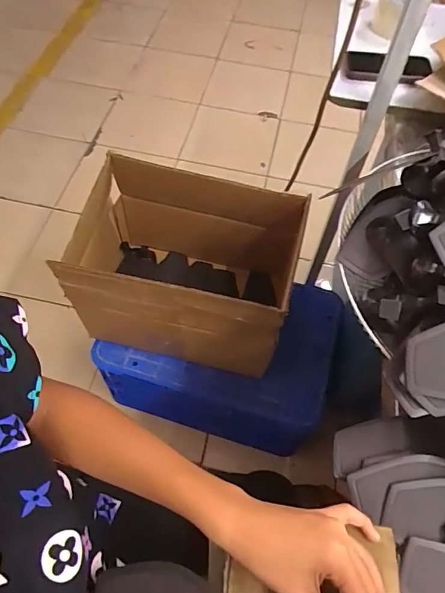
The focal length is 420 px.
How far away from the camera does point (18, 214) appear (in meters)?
1.731

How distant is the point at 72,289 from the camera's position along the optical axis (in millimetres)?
839

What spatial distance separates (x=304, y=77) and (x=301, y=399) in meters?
1.780

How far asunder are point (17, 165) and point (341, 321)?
1.529 metres

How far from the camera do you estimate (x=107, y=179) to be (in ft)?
3.268

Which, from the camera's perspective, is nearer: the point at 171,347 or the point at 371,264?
the point at 371,264

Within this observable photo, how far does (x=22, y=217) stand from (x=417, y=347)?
1707mm

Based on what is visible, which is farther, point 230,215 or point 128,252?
point 128,252

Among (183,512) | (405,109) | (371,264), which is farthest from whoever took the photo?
(405,109)

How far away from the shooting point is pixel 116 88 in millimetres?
2159

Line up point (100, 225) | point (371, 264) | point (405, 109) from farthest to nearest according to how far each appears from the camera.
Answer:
point (100, 225), point (405, 109), point (371, 264)

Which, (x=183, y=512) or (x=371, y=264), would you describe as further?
(x=371, y=264)

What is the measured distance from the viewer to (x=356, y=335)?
1085 mm

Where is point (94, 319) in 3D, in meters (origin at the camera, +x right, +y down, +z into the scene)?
(-0.289, 0.052, 0.953)

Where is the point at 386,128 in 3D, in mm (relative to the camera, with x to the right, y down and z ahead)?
(304, -310, 778)

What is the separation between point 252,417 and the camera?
1.024 metres

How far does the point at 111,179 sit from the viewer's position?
99.5 centimetres

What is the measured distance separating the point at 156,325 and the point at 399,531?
23.49 inches

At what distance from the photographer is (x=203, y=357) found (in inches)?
39.63

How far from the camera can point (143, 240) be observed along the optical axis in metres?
1.163

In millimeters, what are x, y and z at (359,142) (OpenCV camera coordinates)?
(262, -294, 807)

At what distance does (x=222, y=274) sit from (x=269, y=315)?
437 mm

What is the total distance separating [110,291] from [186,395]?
1.231 ft
